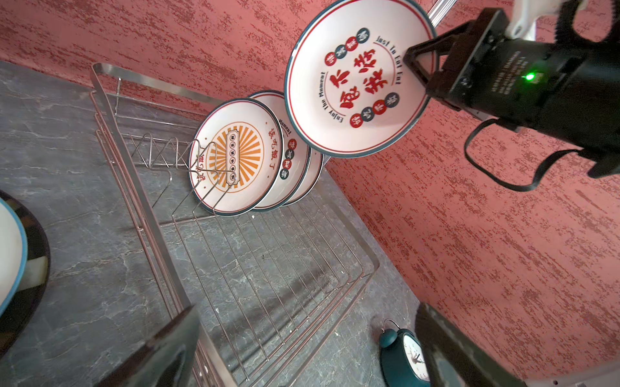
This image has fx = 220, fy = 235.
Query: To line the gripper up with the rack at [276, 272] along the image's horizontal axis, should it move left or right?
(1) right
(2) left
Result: 2
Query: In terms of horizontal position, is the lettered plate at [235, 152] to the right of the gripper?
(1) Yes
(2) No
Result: 2
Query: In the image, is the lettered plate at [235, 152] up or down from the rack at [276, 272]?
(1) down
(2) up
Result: 2
